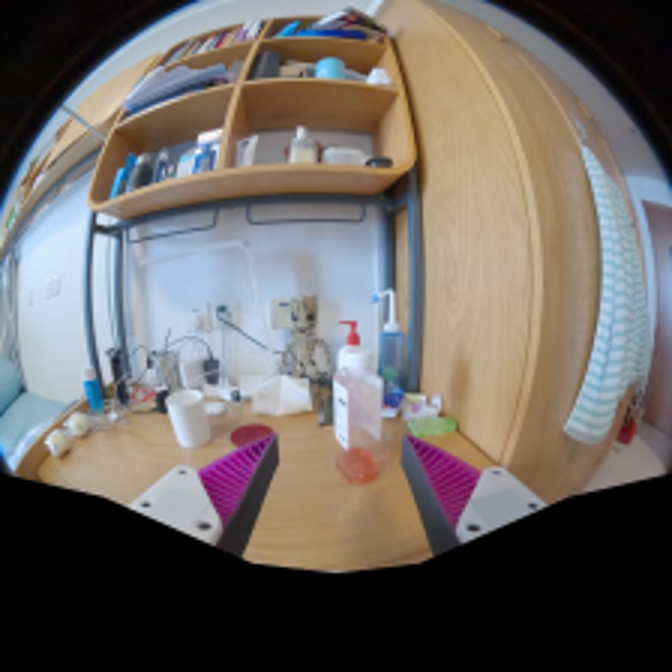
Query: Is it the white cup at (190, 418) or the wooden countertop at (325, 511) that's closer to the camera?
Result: wooden countertop
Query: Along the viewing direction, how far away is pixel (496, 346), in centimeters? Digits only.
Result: 34.7
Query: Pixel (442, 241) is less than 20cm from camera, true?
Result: No
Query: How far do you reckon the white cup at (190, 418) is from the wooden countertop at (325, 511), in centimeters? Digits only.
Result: 27.4
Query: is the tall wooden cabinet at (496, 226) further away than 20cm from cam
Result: Yes
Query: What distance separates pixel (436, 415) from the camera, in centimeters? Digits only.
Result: 49.4
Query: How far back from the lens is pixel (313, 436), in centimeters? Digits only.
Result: 46.7
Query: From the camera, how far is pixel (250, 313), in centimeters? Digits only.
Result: 71.4
